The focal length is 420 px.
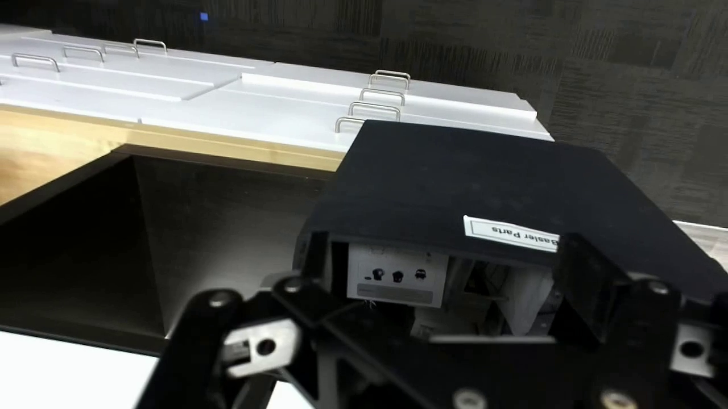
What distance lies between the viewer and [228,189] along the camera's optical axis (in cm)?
68.1

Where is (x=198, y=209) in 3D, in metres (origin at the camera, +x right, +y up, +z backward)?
(-0.287, -0.006, -0.707)

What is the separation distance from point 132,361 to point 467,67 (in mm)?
1394

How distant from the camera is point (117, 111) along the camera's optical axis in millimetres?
760

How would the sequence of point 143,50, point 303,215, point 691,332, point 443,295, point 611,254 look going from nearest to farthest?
point 691,332, point 611,254, point 443,295, point 303,215, point 143,50

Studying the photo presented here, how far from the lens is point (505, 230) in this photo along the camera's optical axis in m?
0.31

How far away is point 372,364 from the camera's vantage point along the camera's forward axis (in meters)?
0.08

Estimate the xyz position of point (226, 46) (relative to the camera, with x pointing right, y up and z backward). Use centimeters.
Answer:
(-52.3, 59.2, -155.1)

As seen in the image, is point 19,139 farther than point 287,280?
Yes

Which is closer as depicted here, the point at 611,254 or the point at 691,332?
the point at 691,332

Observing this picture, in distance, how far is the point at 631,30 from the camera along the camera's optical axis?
134.4 centimetres

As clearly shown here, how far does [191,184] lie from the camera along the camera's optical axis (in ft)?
2.25

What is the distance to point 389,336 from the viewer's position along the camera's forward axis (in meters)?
0.09

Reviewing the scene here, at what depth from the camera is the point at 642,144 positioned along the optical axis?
1.50 metres

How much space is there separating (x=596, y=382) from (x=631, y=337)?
2.1 centimetres

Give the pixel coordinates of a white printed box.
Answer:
[398,272]

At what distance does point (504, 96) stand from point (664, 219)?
0.95 m

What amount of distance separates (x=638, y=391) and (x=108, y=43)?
1.68m
